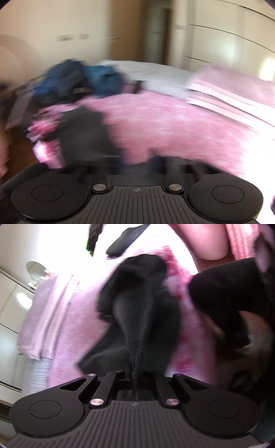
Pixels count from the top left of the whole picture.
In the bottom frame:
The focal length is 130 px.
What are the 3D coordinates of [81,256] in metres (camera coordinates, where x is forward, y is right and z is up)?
(1.129, -0.582, 0.862)

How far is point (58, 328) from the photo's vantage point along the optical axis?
0.778 metres

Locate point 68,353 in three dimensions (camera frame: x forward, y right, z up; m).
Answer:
(0.583, -0.337, -0.090)

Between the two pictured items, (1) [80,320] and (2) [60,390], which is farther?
(1) [80,320]

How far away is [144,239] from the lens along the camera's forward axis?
589 mm

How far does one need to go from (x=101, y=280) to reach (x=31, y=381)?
82.7cm

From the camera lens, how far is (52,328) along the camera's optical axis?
2.445 feet

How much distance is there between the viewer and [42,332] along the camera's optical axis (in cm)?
66.9

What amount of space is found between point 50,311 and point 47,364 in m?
0.359

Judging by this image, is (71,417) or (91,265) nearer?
(71,417)

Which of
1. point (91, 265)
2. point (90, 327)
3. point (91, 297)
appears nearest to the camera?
point (90, 327)

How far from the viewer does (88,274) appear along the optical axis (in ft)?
3.088

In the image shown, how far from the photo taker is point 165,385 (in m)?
0.077

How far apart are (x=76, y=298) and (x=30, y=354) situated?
0.518m

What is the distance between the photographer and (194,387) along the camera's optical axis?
0.250 ft

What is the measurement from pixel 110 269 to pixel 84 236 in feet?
2.510

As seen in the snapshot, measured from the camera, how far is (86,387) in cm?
7.3
